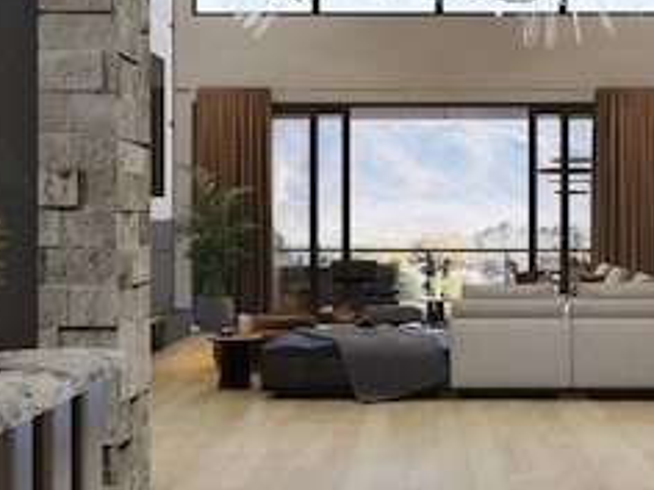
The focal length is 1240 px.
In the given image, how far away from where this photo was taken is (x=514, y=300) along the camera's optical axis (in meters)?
9.04

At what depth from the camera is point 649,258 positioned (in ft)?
44.3

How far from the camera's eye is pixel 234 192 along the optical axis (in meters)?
13.2

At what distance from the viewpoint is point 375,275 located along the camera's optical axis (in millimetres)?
13291

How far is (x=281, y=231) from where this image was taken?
14017mm

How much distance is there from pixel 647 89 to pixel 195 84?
500 centimetres

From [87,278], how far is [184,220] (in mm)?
8609

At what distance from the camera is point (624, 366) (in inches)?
332

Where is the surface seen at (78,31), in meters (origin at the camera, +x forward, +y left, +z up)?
(4.79, 0.94, 0.81)

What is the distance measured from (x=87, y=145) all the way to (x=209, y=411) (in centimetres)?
367

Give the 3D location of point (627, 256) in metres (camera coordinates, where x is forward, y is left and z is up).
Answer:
(13.51, -3.32, -0.12)

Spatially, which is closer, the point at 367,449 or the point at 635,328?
the point at 367,449

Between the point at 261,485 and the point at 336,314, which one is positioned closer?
the point at 261,485

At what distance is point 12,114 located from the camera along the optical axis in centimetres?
456

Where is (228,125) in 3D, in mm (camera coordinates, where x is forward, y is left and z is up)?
(13853, 1076, 1321)

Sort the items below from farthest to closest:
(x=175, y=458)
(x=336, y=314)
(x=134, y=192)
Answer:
1. (x=336, y=314)
2. (x=175, y=458)
3. (x=134, y=192)

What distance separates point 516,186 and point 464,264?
3.47 feet

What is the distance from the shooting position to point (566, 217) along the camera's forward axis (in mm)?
13792

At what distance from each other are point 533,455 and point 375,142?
25.3 ft

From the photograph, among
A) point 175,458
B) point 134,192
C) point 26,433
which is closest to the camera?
point 26,433

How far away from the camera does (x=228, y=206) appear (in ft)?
43.7

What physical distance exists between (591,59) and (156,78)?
474cm
